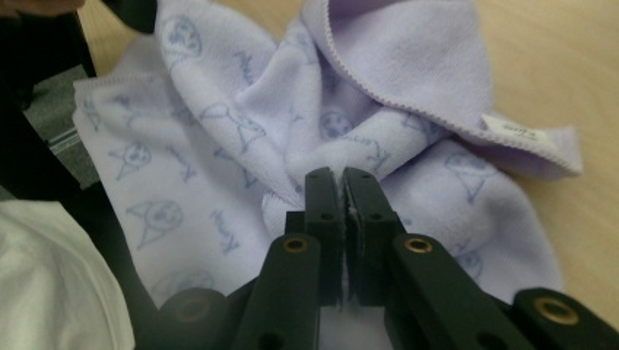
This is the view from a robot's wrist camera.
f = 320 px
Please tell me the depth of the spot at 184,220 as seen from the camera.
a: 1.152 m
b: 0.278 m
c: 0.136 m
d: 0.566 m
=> c
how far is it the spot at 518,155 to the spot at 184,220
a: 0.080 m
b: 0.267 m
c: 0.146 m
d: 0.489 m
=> c
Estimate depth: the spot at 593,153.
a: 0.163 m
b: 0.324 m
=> a
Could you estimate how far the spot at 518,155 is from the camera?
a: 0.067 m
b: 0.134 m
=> b
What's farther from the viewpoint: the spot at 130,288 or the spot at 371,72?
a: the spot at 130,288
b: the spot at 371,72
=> a
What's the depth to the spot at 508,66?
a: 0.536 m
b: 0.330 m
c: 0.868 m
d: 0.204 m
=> d
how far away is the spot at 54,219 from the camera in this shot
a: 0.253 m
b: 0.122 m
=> a
